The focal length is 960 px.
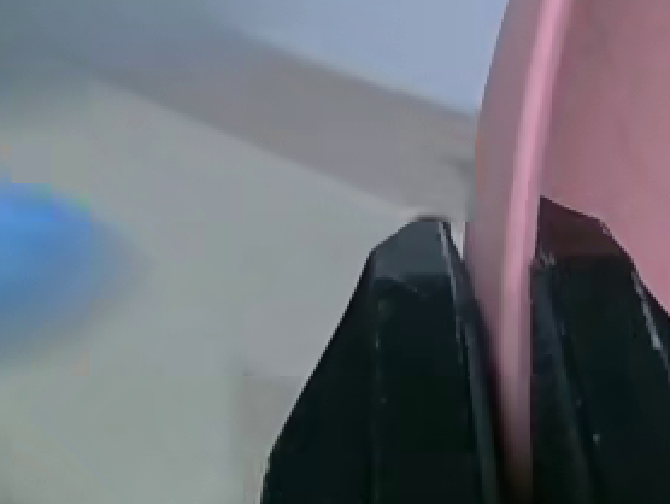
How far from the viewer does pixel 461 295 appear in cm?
7.5

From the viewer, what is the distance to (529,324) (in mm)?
73

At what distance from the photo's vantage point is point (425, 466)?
6.4cm

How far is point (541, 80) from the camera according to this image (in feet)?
0.243

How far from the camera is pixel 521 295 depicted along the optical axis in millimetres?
73

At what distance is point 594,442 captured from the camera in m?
0.064

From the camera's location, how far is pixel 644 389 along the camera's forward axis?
0.217 ft

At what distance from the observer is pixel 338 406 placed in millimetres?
68

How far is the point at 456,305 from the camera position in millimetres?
73
